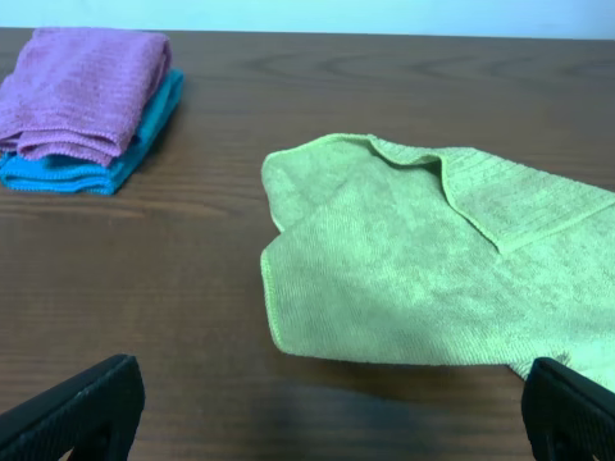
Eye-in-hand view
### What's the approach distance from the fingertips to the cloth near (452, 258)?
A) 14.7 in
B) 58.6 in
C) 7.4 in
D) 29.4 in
C)

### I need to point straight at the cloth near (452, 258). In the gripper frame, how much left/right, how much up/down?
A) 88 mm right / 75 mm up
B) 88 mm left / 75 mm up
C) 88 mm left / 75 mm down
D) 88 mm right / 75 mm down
D)

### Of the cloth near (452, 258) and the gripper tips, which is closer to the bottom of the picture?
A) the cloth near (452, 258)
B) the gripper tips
B)

